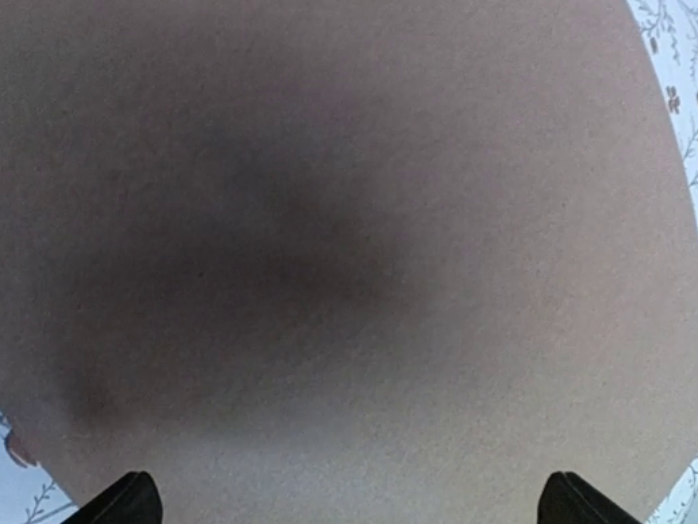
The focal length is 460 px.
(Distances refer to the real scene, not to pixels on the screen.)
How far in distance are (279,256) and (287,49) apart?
60 millimetres

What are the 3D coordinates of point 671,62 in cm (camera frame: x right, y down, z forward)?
(17.9, -11.2, 19.7)

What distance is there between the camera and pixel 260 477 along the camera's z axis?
0.424ft

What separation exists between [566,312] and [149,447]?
15.8 cm

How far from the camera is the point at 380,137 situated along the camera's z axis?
0.136 meters

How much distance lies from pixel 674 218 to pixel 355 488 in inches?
8.04

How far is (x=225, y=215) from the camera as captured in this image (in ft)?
0.397

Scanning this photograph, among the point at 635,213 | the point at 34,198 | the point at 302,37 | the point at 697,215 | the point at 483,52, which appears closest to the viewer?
the point at 34,198

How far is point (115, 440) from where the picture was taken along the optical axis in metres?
0.113

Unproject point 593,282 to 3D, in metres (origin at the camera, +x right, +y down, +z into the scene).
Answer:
(0.103, 0.008, 0.176)

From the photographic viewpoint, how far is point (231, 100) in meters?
0.119

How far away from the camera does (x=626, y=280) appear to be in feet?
0.611

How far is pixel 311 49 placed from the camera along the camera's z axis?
12.6 centimetres

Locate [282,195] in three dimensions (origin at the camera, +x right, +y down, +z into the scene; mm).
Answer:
(-19, -18, 126)

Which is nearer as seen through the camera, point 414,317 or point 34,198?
point 34,198

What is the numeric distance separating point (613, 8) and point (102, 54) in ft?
0.717

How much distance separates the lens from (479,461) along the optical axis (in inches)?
6.32

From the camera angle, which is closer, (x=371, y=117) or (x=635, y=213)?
(x=371, y=117)

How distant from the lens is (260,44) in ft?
0.395

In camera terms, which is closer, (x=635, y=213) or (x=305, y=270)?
(x=305, y=270)

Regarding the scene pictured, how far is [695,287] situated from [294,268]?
0.234 metres

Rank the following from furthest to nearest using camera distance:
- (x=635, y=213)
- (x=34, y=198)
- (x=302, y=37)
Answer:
(x=635, y=213) → (x=302, y=37) → (x=34, y=198)

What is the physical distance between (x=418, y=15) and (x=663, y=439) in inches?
10.30
